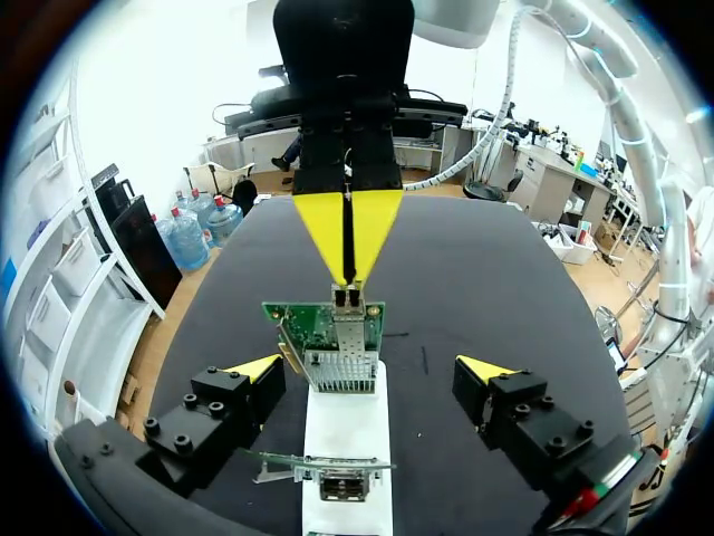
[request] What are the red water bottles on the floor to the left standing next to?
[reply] The water bottles are blue, not red, and they stand next to a large black object.
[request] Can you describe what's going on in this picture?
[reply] A robot gripper with yellow-tipped fingers reaches over a dark table toward a green circuit board with a metal part, set on a long white base. A second board sits nearer on the same base, and two more black tools with yellow tips reach in from the lower corners. Behind the table is a bright room with shelves, water bottles, desks and a white robot arm.
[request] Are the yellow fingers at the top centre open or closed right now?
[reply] Closed, or very nearly so.
[request] Is the point at x=311, y=112 or the point at x=262, y=388 the nearer one?
[reply] The point at x=262, y=388.
[request] The point at x=388, y=427 or the point near x=348, y=297, which one's closer?
[reply] The point near x=348, y=297.
[request] Find how much deeper the point at x=553, y=365 is than the white stand near x=347, y=429 in this image. No need to be exact.
[reply] 4 cm.
